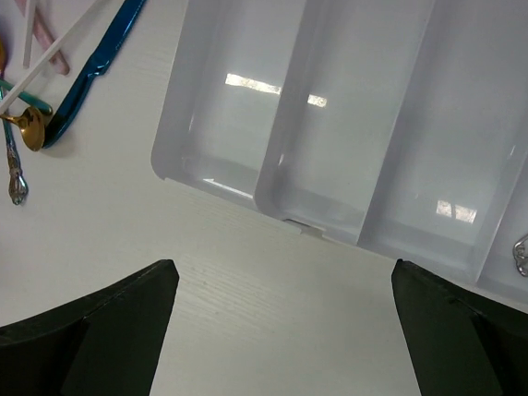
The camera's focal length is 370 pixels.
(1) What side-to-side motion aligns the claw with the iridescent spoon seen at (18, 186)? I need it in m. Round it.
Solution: Left: 0.29 m
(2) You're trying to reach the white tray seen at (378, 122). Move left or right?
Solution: Right
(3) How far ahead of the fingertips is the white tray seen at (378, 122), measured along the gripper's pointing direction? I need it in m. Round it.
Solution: ~0.15 m
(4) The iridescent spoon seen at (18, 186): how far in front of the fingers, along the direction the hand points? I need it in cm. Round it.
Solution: ~19 cm
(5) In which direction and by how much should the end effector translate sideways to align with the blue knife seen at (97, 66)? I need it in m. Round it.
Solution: Left: 0.18 m
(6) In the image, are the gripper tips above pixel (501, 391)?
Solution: Yes
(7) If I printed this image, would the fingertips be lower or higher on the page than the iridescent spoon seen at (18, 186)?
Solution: Lower
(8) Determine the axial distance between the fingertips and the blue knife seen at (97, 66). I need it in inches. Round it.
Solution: ~10 in
